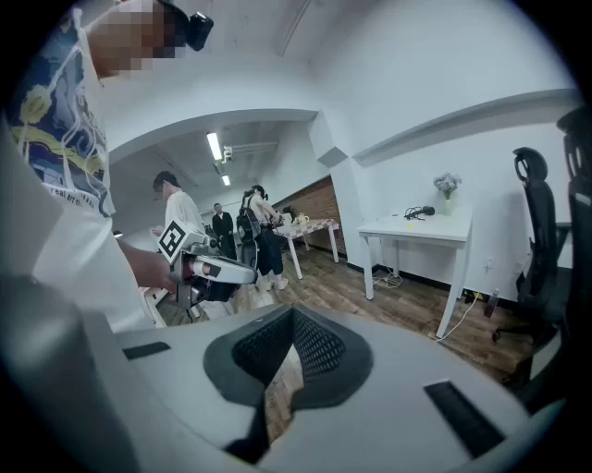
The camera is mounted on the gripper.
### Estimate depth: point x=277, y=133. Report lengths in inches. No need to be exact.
Around 121in.

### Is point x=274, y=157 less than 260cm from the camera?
No.

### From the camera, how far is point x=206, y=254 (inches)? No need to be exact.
Around 10in.

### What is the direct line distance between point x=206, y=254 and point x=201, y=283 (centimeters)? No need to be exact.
Around 6cm.

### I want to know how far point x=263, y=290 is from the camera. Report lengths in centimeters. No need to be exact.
Around 215cm.

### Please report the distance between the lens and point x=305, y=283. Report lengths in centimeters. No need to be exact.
Around 207cm.

